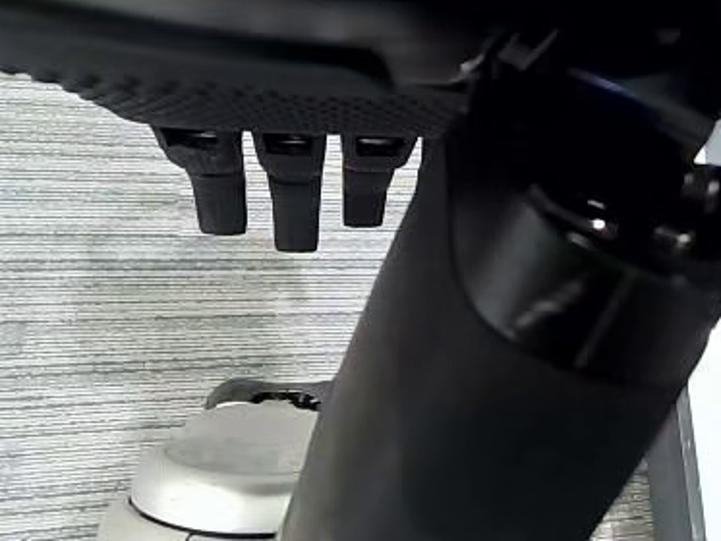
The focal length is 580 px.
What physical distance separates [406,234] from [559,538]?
41mm

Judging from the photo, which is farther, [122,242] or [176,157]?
[122,242]

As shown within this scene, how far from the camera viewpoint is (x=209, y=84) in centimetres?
6.9

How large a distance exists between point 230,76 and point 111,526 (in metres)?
0.217

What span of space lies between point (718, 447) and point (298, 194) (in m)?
0.473

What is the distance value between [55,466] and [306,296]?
27.1cm

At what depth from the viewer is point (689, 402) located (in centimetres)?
50.1

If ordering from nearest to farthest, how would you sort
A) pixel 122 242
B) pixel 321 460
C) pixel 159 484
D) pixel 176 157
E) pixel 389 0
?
pixel 389 0
pixel 321 460
pixel 176 157
pixel 159 484
pixel 122 242

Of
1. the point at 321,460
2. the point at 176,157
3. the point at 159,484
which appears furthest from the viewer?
the point at 159,484

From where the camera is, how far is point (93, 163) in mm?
570

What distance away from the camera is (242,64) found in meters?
0.063

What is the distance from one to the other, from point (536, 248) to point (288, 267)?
54.1 cm

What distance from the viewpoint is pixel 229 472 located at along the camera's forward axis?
23.3 cm

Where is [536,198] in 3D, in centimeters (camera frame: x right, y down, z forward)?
(1.8, -0.8, 6.0)

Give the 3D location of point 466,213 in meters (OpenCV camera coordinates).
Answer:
(0.012, -0.006, 0.064)

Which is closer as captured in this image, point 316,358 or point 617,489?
point 617,489

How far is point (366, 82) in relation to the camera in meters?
0.063

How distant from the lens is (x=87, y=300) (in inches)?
21.94

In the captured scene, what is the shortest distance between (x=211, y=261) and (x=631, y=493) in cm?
49.9

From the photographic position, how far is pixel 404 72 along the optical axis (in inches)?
2.42

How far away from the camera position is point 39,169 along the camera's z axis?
1.843 ft

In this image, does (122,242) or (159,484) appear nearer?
(159,484)

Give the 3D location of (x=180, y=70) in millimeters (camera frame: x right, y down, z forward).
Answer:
(-20, -23, 65)
